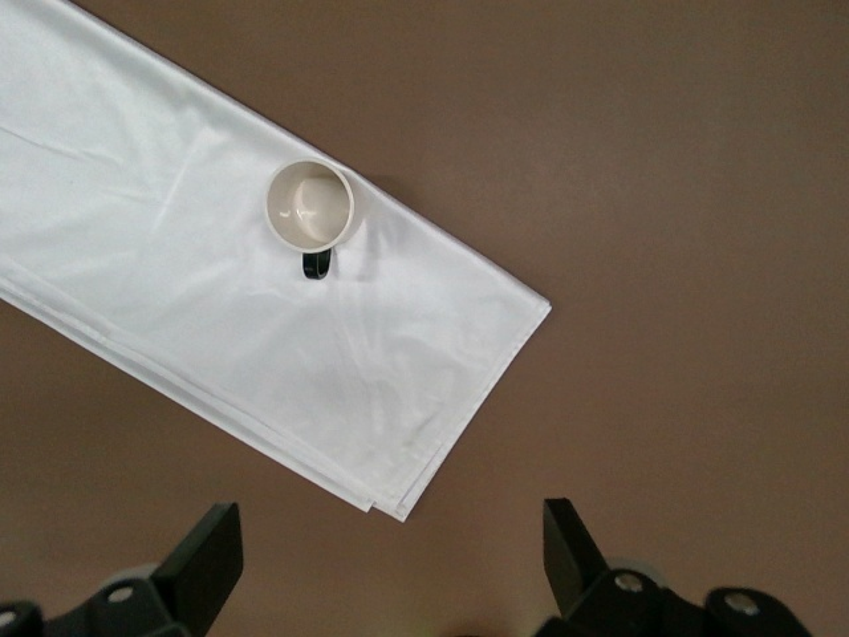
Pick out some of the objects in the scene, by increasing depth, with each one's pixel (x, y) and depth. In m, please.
1. white mug: [311, 206]; 0.599 m
2. white cloth: [133, 226]; 0.614 m

